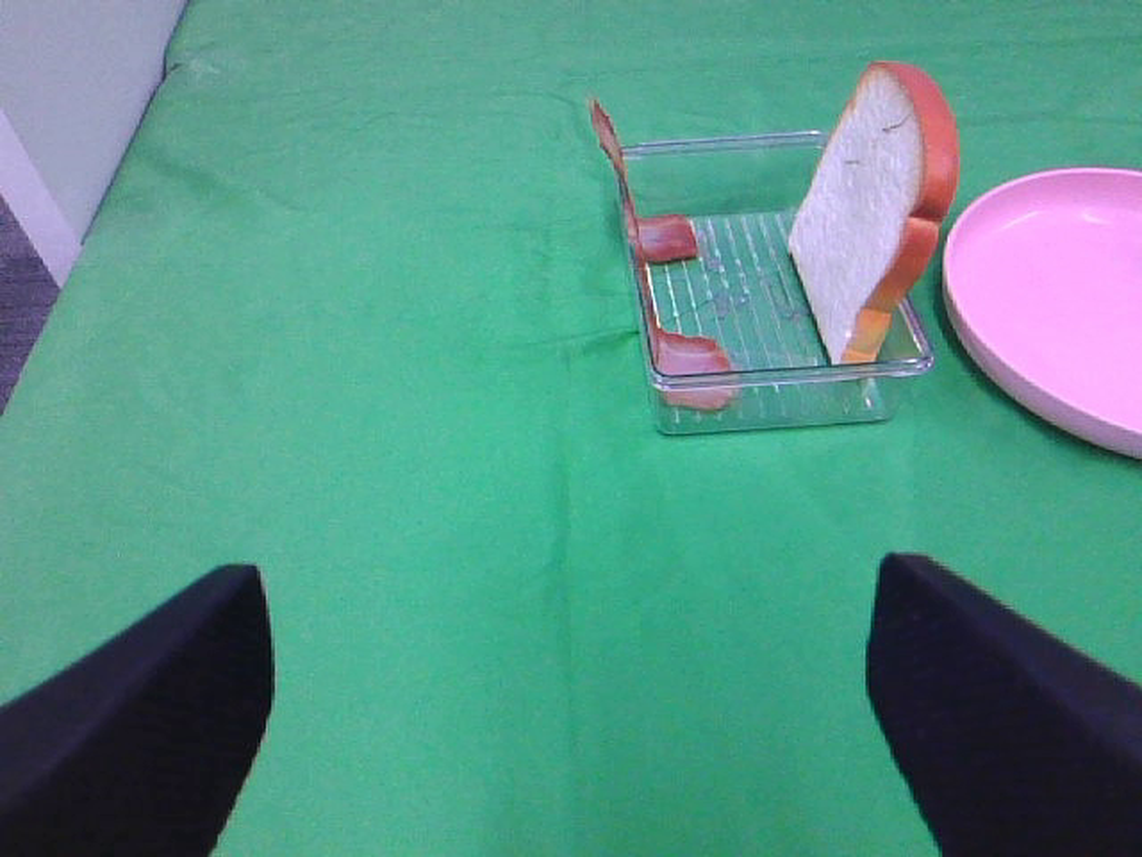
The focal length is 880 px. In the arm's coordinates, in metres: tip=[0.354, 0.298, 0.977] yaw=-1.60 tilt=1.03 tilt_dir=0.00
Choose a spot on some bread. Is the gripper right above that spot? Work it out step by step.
Bread: pixel (878, 200)
Spot straight below the gripper: below the image
Offset right in the image ≈ 0.147 m
Offset up in the image ≈ 0.285 m
Image right, in the arm's axes = (cos(yaw), sin(yaw)) = (cos(-1.60), sin(-1.60)) = (-0.029, -1.000)
Image up, in the arm's axes = (-sin(yaw), cos(yaw)) = (1.000, -0.029)
Move = offset right · image right + offset up · image up = 0.147 · (-0.029, -1.000) + 0.285 · (1.000, -0.029) = (0.281, -0.155) m
Goal = tip + move = (0.354, 0.298) + (0.281, -0.155) = (0.635, 0.143) m
Distance to move = √(0.281² + (-0.155)²) = 0.321 m
Lined up (within 0.02 m)? 0.321 ≥ 0.02, so no
